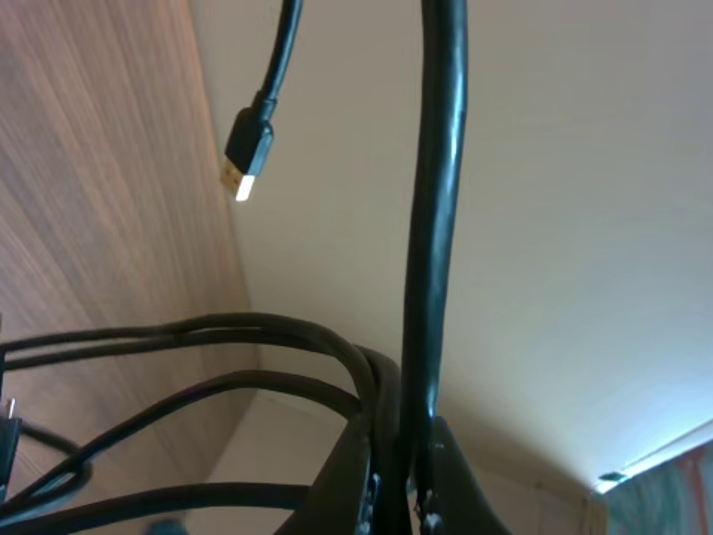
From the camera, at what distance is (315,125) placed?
51.7cm

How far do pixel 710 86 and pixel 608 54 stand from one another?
0.266 feet

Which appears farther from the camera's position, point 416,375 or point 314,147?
point 314,147

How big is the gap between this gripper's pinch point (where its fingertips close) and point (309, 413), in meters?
1.005

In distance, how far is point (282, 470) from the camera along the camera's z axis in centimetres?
97.4

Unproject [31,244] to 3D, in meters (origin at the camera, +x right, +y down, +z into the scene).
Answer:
(-0.248, -0.018, 0.391)

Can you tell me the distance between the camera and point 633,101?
1.218 ft

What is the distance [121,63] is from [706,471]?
126.76 inches

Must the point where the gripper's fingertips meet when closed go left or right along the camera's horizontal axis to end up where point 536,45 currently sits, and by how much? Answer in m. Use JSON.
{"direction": "right", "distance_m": 0.136}

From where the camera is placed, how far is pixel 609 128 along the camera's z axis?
0.394 meters

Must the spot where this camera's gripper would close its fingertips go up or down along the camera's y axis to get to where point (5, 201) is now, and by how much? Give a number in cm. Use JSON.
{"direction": "up", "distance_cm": 8.0}

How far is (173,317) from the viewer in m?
0.626

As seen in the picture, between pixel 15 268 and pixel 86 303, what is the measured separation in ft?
0.306

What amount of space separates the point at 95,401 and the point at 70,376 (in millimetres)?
64

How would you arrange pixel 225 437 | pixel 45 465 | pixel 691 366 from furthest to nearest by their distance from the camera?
1. pixel 225 437
2. pixel 691 366
3. pixel 45 465

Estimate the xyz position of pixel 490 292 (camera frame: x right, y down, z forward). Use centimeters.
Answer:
(17.1, 3.1, 60.0)

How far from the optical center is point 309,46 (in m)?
0.452

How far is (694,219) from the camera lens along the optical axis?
423 millimetres

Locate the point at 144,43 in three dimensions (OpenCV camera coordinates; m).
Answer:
(-0.180, -0.191, 0.427)

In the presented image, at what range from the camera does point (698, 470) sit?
2511 mm

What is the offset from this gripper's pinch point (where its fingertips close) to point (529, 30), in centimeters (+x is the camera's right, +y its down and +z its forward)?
(12.8, -22.0, 27.0)

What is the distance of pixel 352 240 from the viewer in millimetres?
631

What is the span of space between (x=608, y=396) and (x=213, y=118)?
64.9cm

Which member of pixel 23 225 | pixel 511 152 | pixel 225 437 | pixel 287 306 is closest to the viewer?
pixel 23 225

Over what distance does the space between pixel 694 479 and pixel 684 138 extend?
9.703 ft

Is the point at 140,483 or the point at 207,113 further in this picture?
the point at 140,483

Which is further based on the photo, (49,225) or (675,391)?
(675,391)
